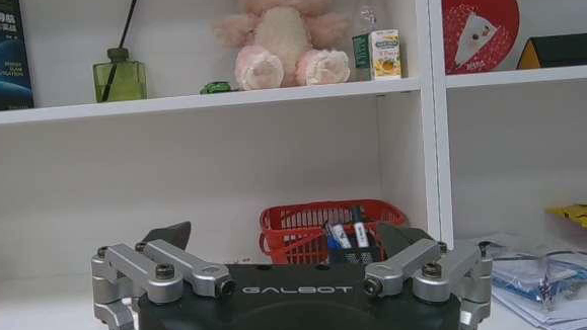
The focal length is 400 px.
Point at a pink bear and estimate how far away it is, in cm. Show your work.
Location: (286, 30)
Opposite edges: (215, 25), (342, 15)
Span in pixels = √((342 − 215)² + (25 − 15)²) = 127 px
Physical span ≈ 22.7 cm
Depth = focal length × physical span / span in pixels = 400 × 22.7 / 127 = 71.5 cm
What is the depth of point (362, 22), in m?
0.675
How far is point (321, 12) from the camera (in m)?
0.746
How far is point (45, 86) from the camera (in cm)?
81.5
